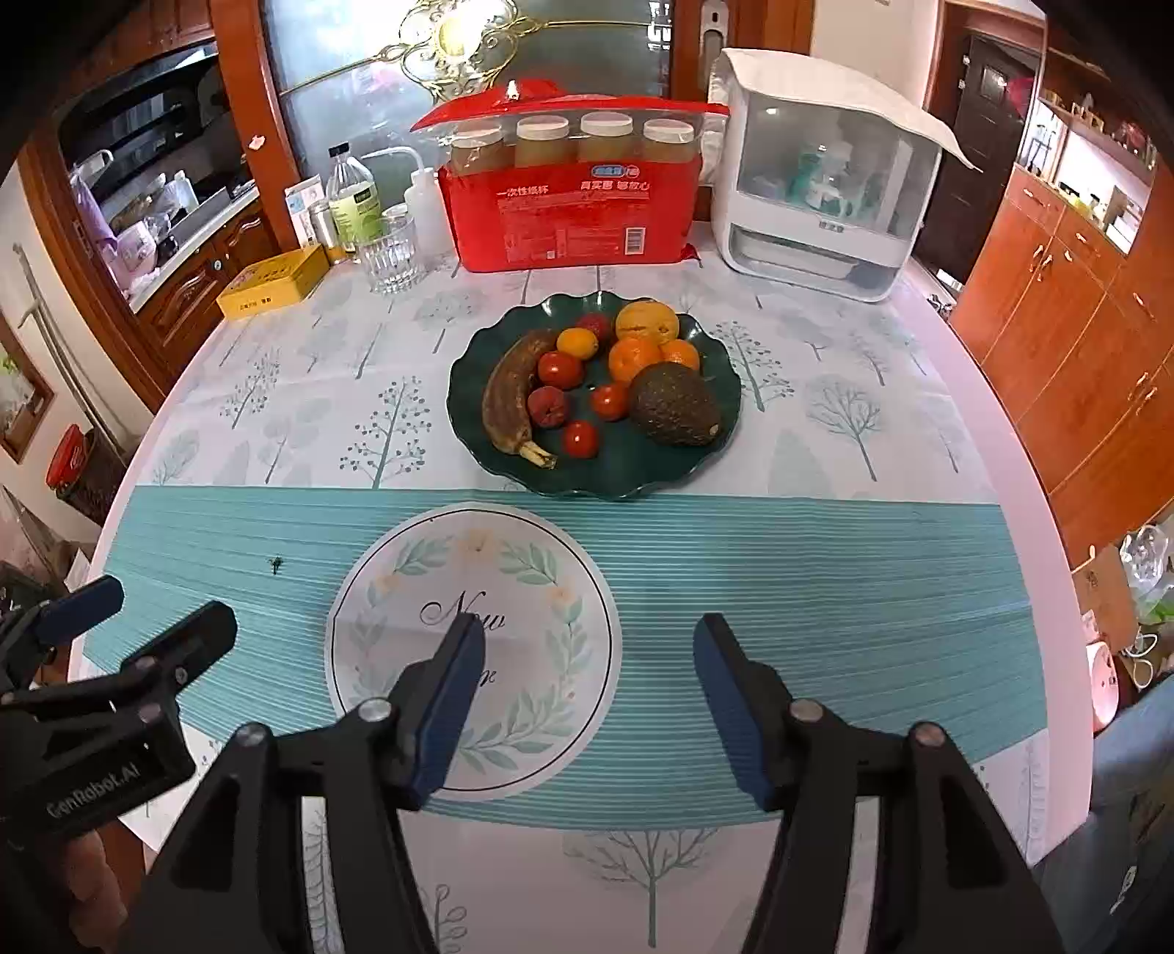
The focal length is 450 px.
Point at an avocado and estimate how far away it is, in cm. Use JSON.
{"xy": [670, 402], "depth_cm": 29.8}
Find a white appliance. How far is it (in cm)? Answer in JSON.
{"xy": [829, 160], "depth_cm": 33.3}
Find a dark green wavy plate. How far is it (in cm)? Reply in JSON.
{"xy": [629, 465], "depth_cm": 32.3}
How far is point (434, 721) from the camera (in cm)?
7.2
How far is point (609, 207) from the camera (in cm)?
41.2
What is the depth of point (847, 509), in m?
0.312
